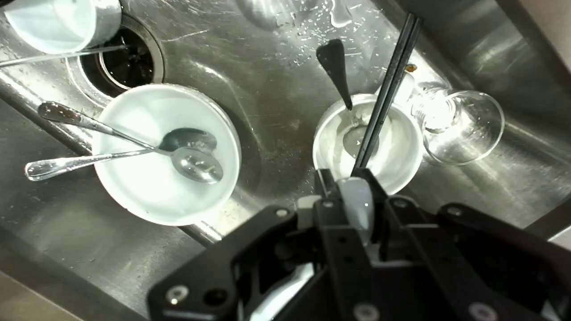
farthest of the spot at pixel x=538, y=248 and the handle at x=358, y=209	handle at x=358, y=209
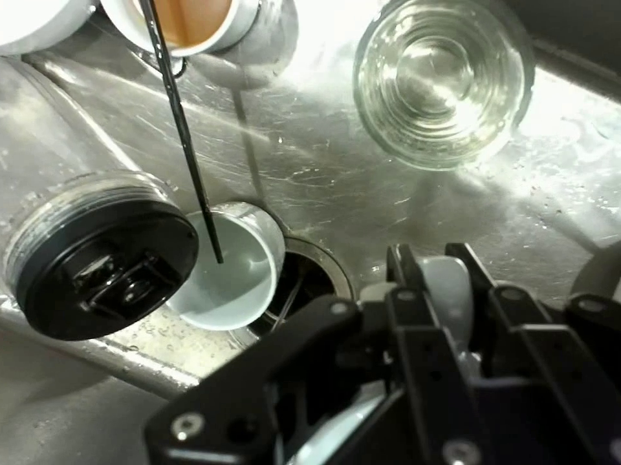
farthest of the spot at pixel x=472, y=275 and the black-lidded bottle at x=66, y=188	black-lidded bottle at x=66, y=188
